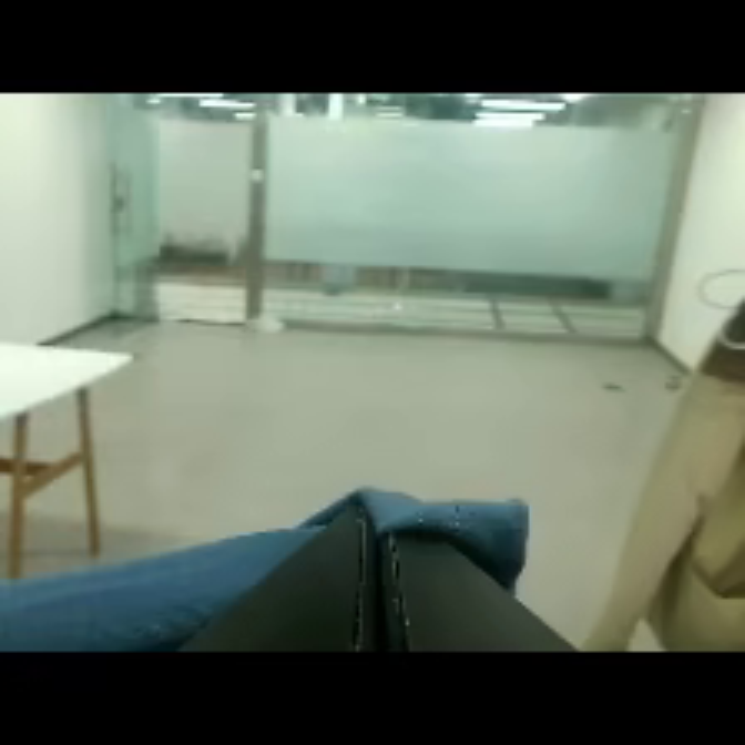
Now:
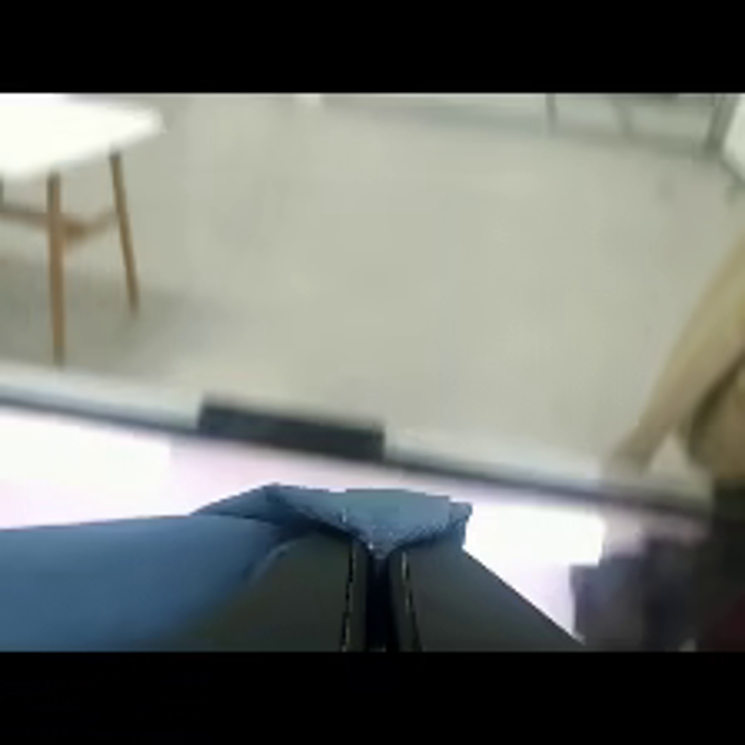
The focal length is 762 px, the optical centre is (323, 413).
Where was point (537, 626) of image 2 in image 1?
on the gripper
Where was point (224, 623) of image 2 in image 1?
on the gripper
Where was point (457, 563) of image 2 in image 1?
on the gripper
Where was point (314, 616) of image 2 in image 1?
on the gripper
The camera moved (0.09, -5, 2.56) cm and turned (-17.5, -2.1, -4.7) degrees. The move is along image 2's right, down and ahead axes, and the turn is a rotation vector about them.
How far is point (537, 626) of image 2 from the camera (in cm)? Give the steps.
Same point in image 1: it moves with the camera, so can't triangulate
Depth ≈ 10.8 cm
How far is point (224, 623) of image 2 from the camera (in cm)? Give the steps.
Same point in image 1: it moves with the camera, so can't triangulate
Depth ≈ 10.7 cm
